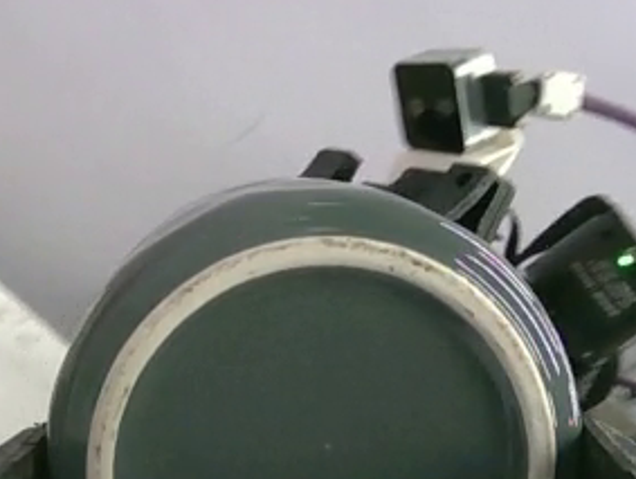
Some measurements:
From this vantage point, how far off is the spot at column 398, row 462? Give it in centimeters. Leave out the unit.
12.5

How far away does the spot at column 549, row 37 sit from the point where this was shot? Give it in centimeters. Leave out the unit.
74.3

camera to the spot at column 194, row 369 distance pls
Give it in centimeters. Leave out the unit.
12.3

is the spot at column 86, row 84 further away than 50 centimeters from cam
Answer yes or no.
Yes

